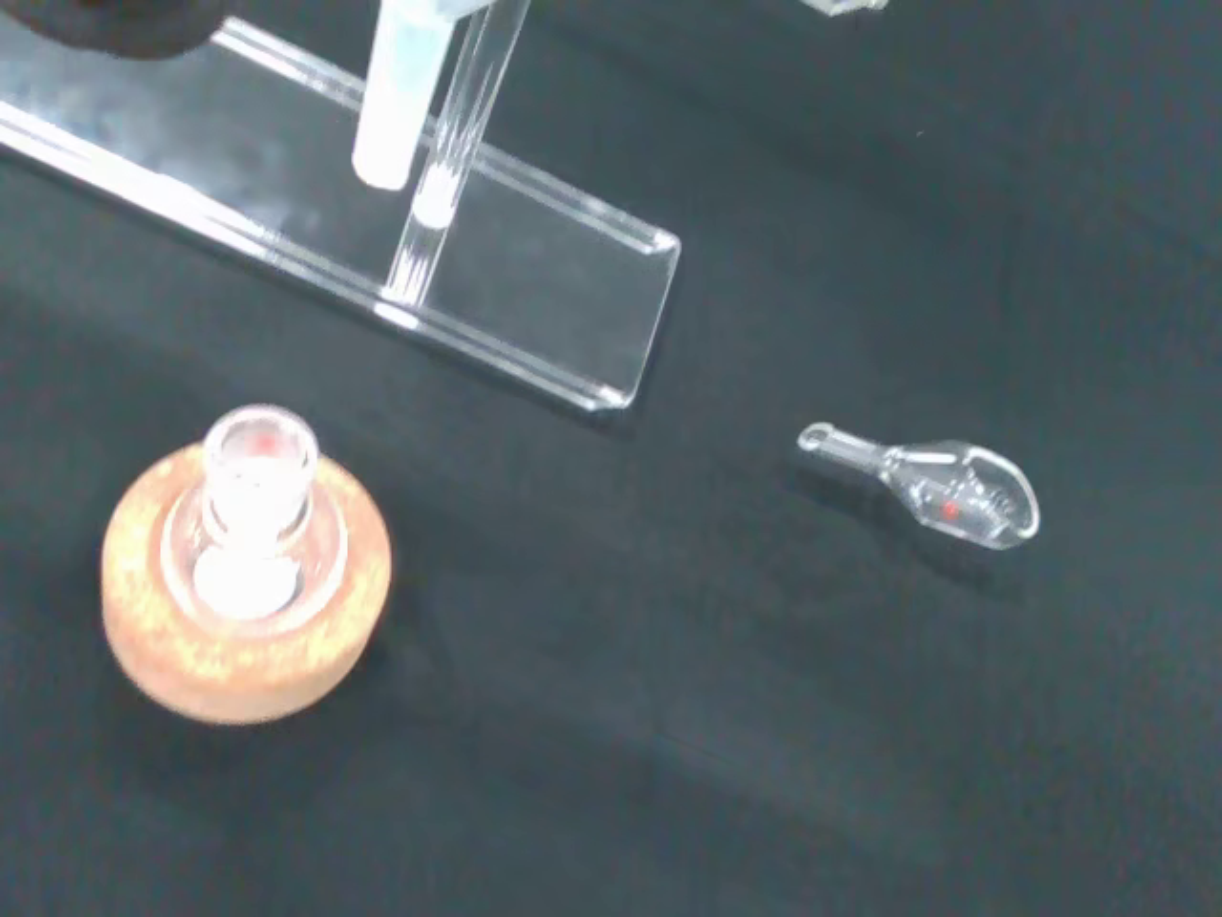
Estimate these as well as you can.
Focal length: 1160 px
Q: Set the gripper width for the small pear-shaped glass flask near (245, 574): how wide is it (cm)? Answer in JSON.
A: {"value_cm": 8.3}
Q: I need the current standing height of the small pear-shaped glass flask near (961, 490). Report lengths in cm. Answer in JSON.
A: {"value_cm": 2.2}
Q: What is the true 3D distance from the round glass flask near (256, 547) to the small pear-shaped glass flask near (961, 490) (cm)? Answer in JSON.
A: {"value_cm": 29.1}
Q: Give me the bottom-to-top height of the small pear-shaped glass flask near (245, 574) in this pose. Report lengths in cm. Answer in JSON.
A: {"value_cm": 8.8}
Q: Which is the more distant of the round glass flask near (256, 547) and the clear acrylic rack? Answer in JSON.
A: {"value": "clear acrylic rack"}
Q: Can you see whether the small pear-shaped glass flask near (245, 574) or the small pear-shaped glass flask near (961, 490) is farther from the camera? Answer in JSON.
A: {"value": "small pear-shaped glass flask near (961, 490)"}
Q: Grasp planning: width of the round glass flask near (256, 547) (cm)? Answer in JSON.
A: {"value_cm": 5.0}
